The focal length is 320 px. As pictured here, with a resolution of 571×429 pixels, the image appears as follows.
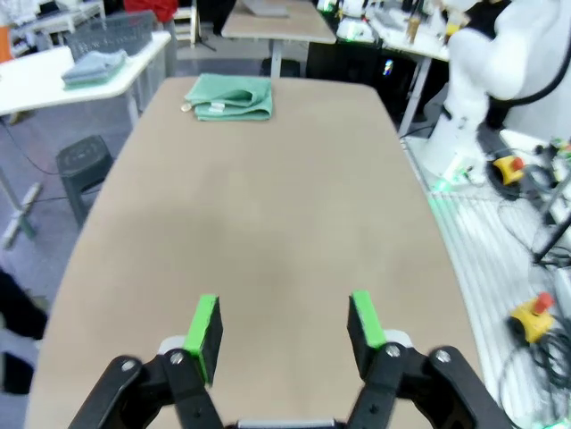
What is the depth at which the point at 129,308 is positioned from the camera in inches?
15.12

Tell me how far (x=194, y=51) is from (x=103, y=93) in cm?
310.1

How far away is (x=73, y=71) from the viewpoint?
30.34 inches

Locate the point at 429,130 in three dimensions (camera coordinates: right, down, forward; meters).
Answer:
(1.232, -0.767, 2.481)

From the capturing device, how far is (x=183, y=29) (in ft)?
11.868

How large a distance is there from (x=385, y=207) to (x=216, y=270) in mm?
303

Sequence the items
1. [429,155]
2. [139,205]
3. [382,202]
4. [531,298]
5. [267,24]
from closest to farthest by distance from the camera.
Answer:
[139,205] → [382,202] → [531,298] → [429,155] → [267,24]

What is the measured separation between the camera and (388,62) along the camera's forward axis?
7.782 feet

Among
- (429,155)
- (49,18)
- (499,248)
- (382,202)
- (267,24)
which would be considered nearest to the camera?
(382,202)

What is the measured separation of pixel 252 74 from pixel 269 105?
257.1cm

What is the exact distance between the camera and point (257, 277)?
1.424 feet

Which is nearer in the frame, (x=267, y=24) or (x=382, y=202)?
(x=382, y=202)

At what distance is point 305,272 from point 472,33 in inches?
27.28

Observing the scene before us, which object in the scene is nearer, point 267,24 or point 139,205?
point 139,205

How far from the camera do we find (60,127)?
223.9 centimetres

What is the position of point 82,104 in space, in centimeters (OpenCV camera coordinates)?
(-189.6, -109.7, 249.8)

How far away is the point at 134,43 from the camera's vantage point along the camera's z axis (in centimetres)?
95.0

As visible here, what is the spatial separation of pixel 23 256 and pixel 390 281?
6.200ft

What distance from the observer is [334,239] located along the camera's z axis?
488 millimetres

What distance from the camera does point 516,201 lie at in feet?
2.686

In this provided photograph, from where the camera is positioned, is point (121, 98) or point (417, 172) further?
point (121, 98)

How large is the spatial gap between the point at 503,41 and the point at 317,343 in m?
0.712

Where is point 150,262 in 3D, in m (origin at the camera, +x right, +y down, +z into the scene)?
(-0.191, 0.059, 0.433)
